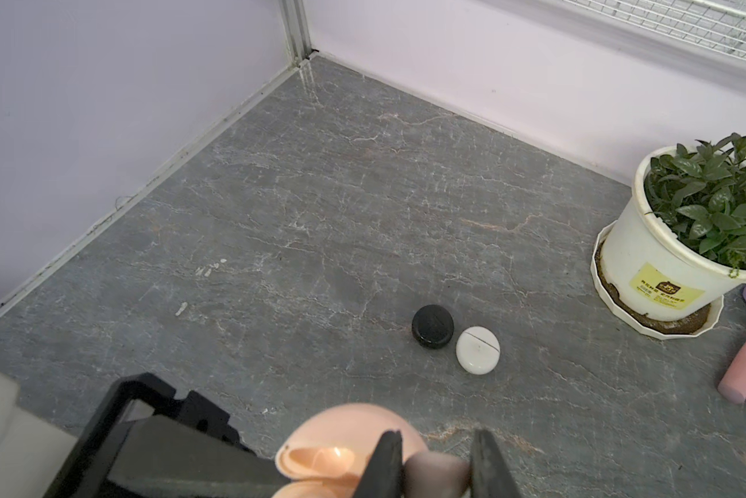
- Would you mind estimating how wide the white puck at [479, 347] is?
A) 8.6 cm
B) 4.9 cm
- B)
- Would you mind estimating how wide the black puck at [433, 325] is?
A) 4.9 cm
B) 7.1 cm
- A)
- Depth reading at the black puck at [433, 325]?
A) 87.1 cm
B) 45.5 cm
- B)
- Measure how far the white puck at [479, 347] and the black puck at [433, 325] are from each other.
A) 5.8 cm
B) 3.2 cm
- A)
